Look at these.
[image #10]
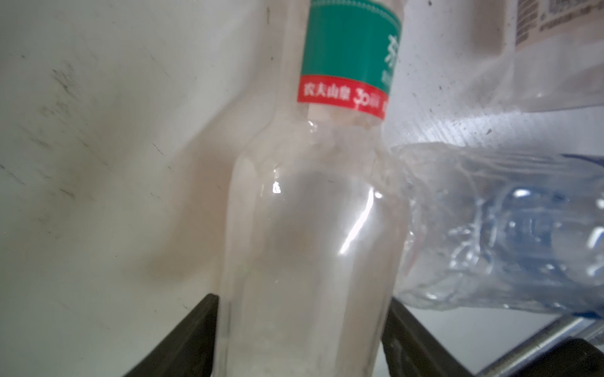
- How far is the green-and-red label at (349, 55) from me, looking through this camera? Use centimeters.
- Approx. 6.1 cm
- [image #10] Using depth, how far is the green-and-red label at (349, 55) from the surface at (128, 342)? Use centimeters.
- Approx. 19.4 cm
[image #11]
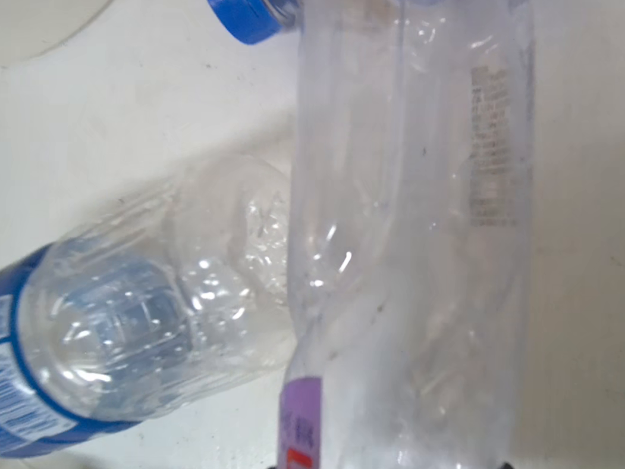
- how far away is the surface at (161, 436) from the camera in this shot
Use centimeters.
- Approx. 18.0 cm
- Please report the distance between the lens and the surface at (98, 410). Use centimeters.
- Approx. 12.8 cm
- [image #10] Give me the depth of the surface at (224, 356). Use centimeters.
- Approx. 8.7 cm
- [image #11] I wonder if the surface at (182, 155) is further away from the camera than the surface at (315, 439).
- Yes
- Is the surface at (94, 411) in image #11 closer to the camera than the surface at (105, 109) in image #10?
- No
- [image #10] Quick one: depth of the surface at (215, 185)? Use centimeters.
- Approx. 11.4 cm
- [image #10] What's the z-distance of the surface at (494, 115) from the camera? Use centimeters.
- Approx. 11.1 cm
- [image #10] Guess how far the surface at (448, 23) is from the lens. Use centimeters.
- Approx. 10.0 cm
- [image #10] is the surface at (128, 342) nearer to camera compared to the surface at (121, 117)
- No
